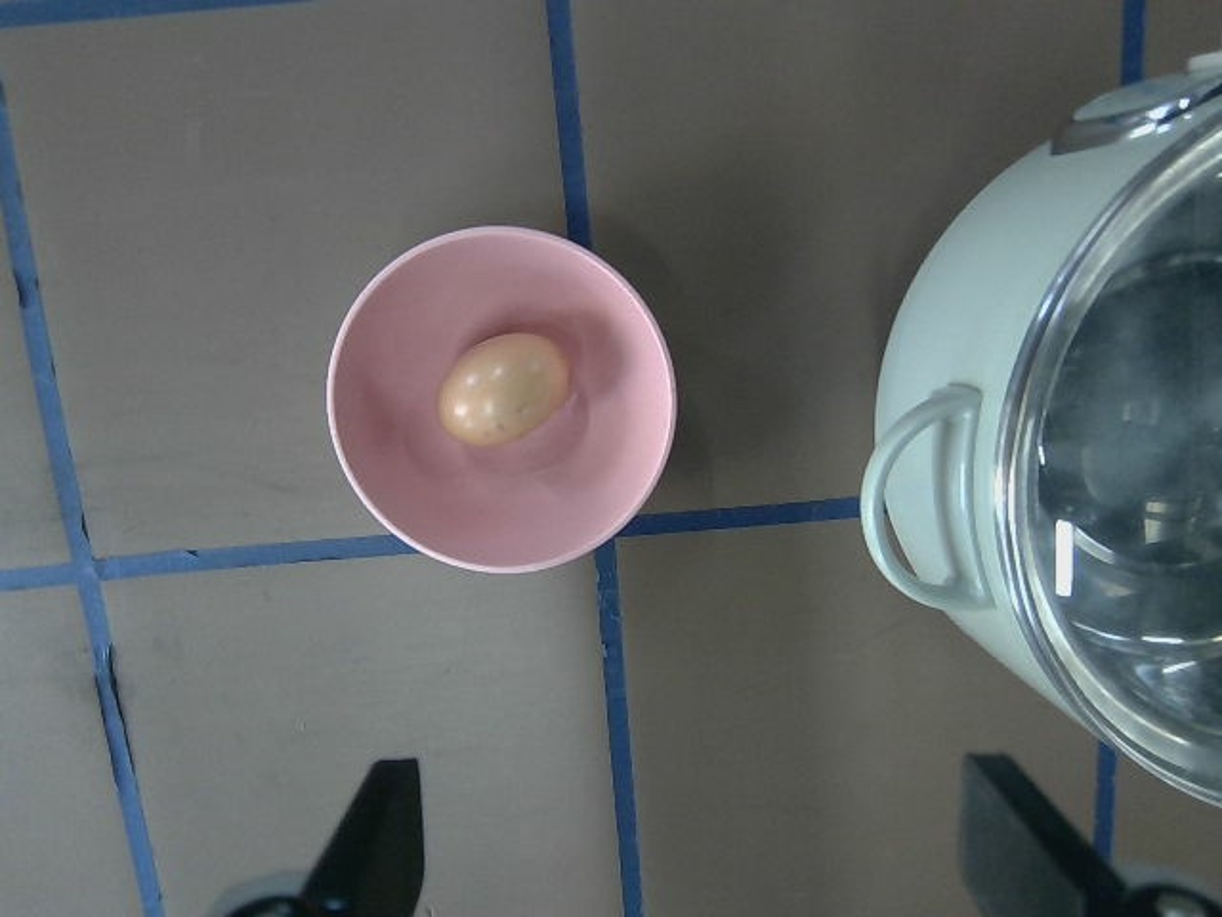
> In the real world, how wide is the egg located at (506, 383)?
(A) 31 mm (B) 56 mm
(B)
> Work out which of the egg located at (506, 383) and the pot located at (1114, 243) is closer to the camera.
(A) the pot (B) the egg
(A)
